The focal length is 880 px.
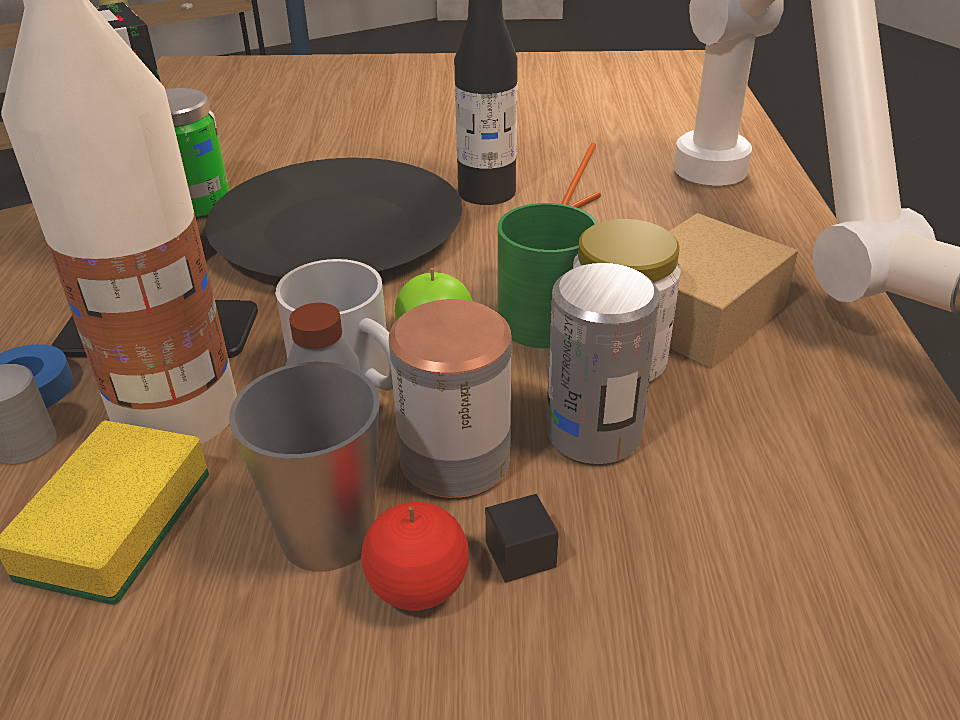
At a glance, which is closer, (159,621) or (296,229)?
(159,621)

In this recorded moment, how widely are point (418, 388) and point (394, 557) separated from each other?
10.0cm

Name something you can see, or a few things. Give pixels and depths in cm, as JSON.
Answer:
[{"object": "cup", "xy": [319, 484], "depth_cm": 46.6}, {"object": "box", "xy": [725, 287], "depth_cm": 66.1}]

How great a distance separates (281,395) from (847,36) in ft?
1.652

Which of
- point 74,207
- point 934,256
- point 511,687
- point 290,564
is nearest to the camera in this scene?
point 511,687

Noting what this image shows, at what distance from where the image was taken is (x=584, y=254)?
60.8 cm

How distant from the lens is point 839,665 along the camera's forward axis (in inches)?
18.42

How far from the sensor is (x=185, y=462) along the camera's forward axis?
554 mm

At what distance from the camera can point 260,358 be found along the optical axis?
0.690 m

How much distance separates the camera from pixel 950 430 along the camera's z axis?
61.4 cm

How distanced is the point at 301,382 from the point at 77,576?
0.540ft

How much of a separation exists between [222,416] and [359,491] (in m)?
0.175

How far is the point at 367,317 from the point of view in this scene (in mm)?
613

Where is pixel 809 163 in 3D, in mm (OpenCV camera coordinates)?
(945, -563, 2520)

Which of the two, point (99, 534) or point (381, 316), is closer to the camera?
point (99, 534)

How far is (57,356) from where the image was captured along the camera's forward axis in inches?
26.14

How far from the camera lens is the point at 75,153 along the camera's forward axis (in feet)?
1.549

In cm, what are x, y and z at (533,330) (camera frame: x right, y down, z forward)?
(4.2, -2.3, 68.7)
